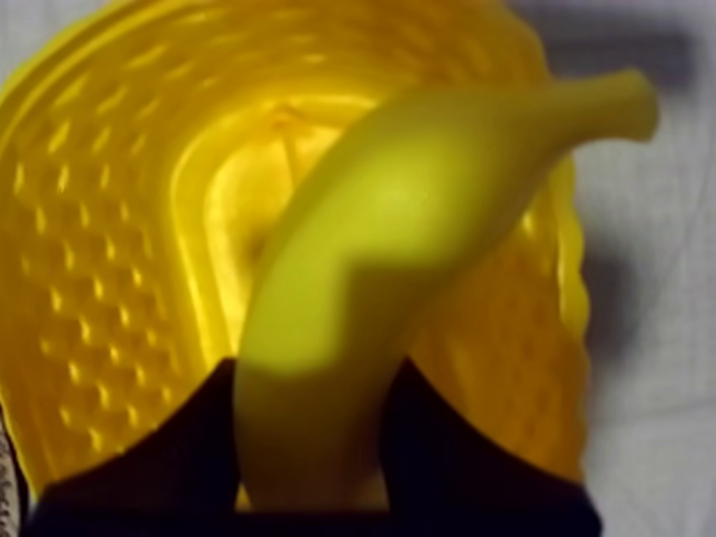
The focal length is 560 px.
Input: Tell me the distance from the viewpoint to the yellow basket located at (83, 214). Reply in plain English.
Output: Somewhere near 198 mm.
Input: What's the camera depth reading for the surface at (276, 49)? Reply in plain English.
Output: 186 mm, roughly.
Input: Looking at this photo, what's the depth of the surface at (596, 424)? Reply in plain English.
Output: Depth: 229 mm.
